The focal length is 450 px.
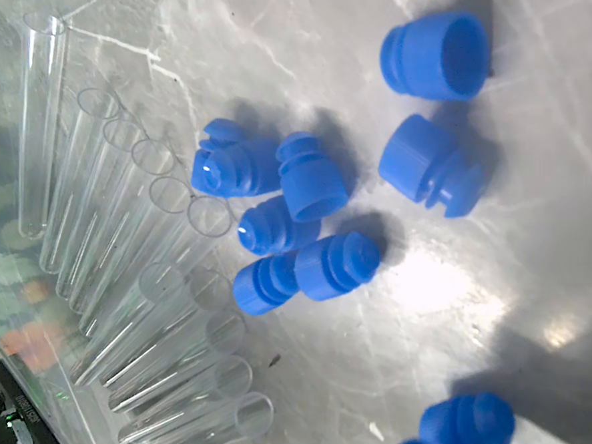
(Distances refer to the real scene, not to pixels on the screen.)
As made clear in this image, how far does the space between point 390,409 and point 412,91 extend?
0.09 m

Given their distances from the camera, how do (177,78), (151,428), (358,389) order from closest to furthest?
1. (358,389)
2. (177,78)
3. (151,428)

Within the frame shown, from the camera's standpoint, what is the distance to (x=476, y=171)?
0.286ft

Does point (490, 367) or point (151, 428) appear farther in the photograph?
point (151, 428)

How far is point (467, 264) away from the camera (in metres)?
0.10

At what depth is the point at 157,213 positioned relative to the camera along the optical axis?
211mm

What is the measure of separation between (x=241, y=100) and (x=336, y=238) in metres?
0.06

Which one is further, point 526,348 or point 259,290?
point 259,290

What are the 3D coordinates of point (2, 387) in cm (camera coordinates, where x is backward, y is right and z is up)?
(-53.9, -28.3, -15.6)

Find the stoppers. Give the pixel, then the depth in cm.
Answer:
[435, 57], 7.8 cm

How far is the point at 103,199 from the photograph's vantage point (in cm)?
25.2

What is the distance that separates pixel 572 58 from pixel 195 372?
196 millimetres

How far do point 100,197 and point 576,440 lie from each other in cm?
23.3

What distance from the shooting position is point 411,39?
0.08 m

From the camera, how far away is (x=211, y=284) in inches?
7.51

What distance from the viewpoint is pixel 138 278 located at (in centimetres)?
24.2

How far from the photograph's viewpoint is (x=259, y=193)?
140 mm

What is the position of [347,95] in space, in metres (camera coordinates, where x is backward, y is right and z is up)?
(-0.116, 0.014, 0.031)
